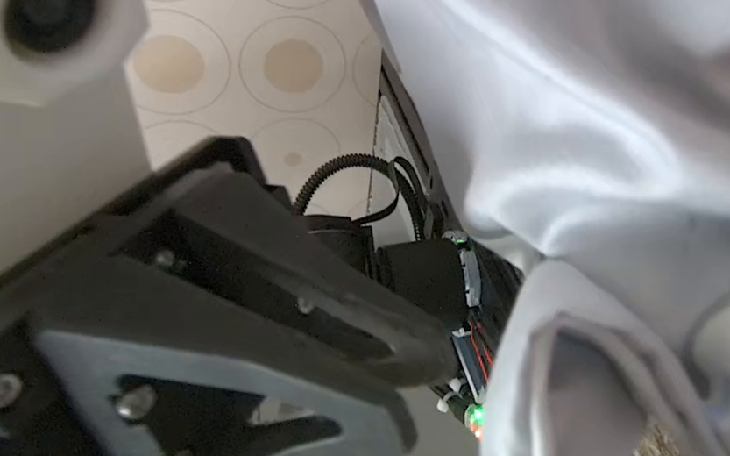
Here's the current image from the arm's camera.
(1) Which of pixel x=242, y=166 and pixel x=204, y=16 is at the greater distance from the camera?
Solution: It's pixel x=204, y=16.
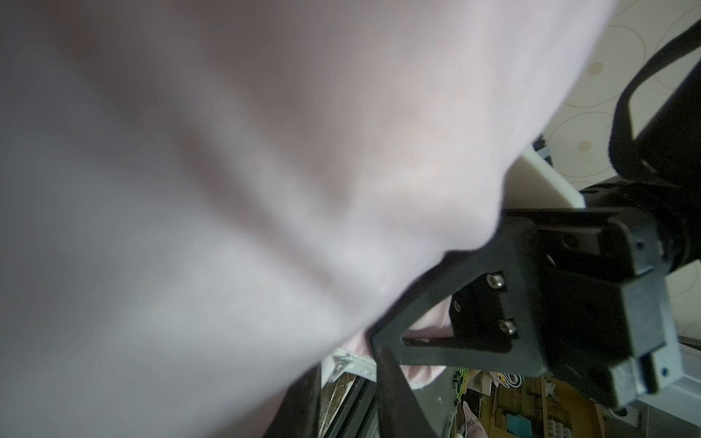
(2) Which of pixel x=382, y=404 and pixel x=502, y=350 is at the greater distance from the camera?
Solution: It's pixel x=502, y=350.
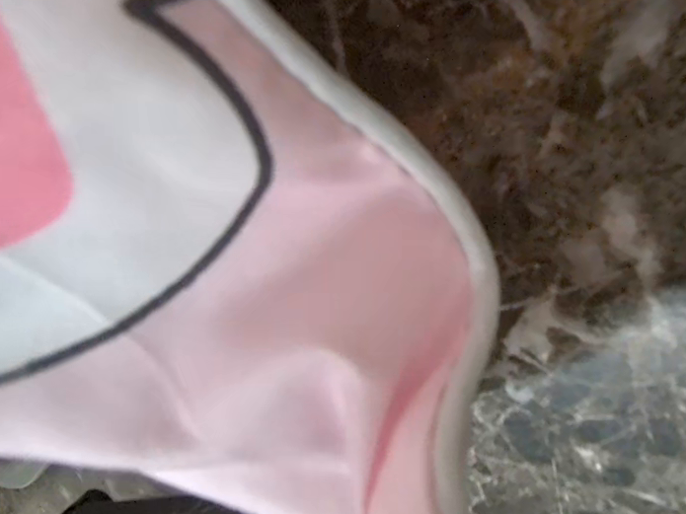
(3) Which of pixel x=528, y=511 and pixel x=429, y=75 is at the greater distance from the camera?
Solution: It's pixel x=528, y=511.
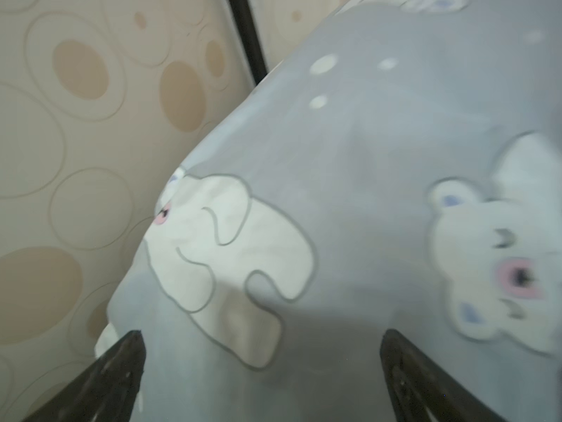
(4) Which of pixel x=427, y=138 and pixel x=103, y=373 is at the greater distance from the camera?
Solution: It's pixel x=427, y=138.
